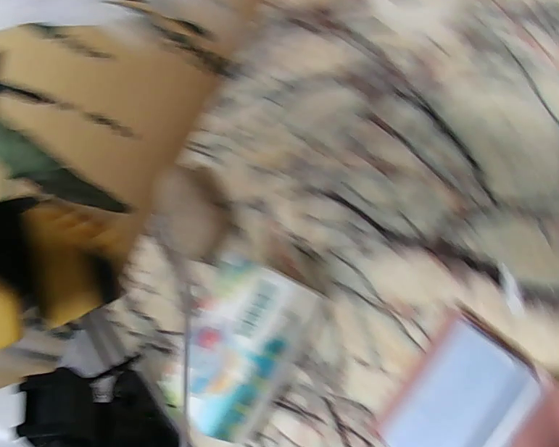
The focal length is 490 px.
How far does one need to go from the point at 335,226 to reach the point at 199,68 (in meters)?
0.410

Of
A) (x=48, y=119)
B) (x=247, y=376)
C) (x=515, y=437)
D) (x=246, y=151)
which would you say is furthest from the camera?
(x=48, y=119)

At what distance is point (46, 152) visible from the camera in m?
0.618

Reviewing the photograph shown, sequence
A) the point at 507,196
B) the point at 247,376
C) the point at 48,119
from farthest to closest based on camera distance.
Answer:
the point at 48,119
the point at 247,376
the point at 507,196

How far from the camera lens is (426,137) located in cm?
38.6

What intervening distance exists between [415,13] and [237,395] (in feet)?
1.199

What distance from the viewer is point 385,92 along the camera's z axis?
439 millimetres

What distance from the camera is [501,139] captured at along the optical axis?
334mm

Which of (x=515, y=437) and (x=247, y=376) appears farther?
(x=247, y=376)

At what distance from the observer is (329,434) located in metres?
0.342

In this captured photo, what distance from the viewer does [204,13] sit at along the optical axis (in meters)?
0.693

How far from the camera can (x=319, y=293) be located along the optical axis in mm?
397

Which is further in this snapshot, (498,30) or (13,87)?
(13,87)

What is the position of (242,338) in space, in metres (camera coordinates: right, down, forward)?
(-0.027, 0.088, 0.366)

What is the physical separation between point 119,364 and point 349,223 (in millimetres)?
344

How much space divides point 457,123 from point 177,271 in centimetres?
36.4

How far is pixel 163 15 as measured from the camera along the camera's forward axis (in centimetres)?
65.8

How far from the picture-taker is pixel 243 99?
0.614 m

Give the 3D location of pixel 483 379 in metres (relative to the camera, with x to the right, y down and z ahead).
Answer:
(0.131, 0.091, 0.269)

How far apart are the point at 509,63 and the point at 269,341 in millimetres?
301

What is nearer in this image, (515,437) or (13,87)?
(515,437)

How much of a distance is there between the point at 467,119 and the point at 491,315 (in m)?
0.158

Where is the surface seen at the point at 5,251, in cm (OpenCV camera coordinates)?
(-12.5, 1.1, 19.9)
